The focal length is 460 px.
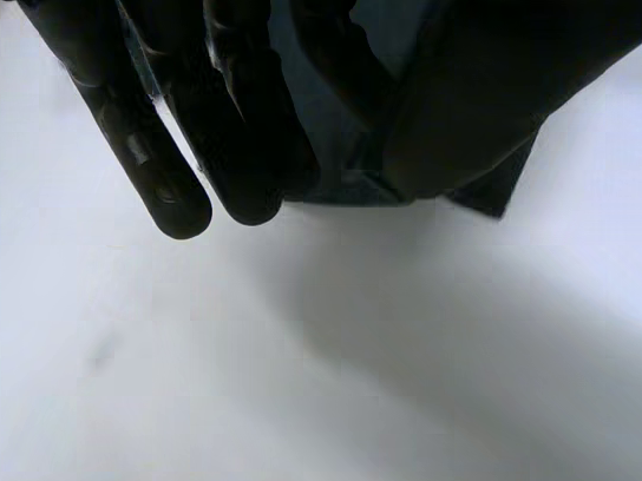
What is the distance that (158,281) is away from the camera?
0.853 feet

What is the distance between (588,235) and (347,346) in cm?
11.8

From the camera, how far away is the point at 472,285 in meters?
0.214

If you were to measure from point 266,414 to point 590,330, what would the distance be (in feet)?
0.479

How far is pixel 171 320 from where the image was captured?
0.816 feet

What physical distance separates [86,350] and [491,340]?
213mm

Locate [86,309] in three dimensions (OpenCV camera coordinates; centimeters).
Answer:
(-13.8, 4.1, 26.7)

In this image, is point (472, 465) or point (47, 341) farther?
point (47, 341)

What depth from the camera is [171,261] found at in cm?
26.2

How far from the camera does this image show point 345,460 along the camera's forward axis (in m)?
0.202

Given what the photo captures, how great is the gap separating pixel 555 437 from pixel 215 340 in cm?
15.8

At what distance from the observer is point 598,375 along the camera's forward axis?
18.9 centimetres

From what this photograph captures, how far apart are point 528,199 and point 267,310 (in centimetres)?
13.7

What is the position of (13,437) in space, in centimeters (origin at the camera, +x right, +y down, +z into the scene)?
(-16.9, 10.9, 24.8)

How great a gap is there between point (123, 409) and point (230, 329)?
0.070m

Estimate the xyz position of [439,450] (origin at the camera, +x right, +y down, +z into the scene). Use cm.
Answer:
(4.9, 8.7, 19.4)

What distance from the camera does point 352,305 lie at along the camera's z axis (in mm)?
225

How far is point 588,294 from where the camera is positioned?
0.200 metres

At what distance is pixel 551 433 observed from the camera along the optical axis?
18.6cm
